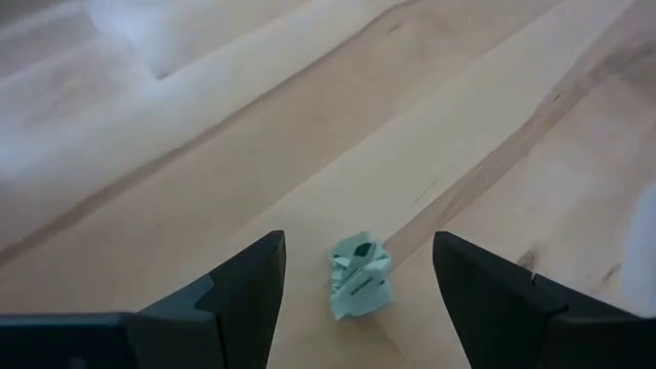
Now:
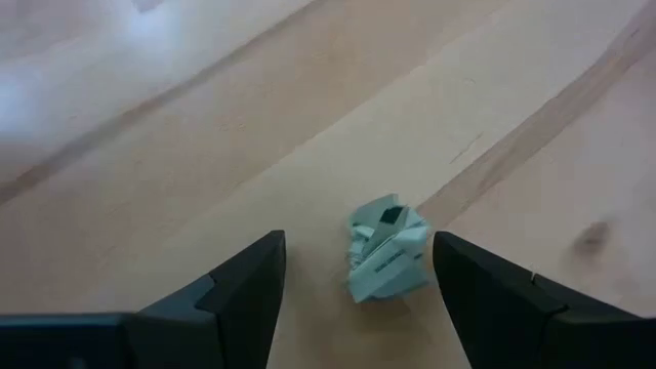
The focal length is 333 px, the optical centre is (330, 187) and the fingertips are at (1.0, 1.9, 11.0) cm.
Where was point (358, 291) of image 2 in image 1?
[338, 310]
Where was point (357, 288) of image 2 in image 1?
[337, 308]
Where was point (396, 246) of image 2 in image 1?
[366, 274]
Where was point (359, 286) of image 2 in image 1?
[338, 306]
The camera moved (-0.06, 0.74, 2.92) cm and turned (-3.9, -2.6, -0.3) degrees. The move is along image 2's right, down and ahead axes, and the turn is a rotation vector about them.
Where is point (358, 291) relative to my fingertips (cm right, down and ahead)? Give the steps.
Match in image 1: (338, 310)
Lens distortion: small
Corrected for the turn = (338, 310) rotated by (3.9, 2.6, 0.3) degrees = (352, 285)
Shift in x = 352 - 358 = -6 px, too small to triangulate
Estimated depth ≈ 10.5 cm
Right of the camera = (x - centre x) * depth / focal length = (358 - 330) * 10.5 / 333 = 0.9 cm
Down from the camera = (y - centre y) * depth / focal length = (291 - 187) * 10.5 / 333 = 3.3 cm
From the fingertips = (right, down, depth) - fingertips = (0.9, 3.3, 10.5) - (1.0, 1.9, 11.0) = (-0.1, 1.4, -0.5) cm
Would the fingertips close on that exact spot? maybe
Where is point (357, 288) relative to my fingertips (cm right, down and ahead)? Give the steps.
Match in image 1: (337, 308)
Lens distortion: small
Corrected for the turn = (337, 308) rotated by (3.9, 2.6, 0.3) degrees = (351, 283)
Shift in x = 351 - 357 = -6 px, too small to triangulate
Estimated depth ≈ 10.5 cm
Right of the camera = (x - centre x) * depth / focal length = (357 - 330) * 10.5 / 333 = 0.9 cm
Down from the camera = (y - centre y) * depth / focal length = (288 - 187) * 10.5 / 333 = 3.2 cm
From the fingertips = (right, down, depth) - fingertips = (0.9, 3.2, 10.5) - (1.0, 1.9, 11.0) = (-0.1, 1.3, -0.5) cm
Would the fingertips close on that exact spot? maybe
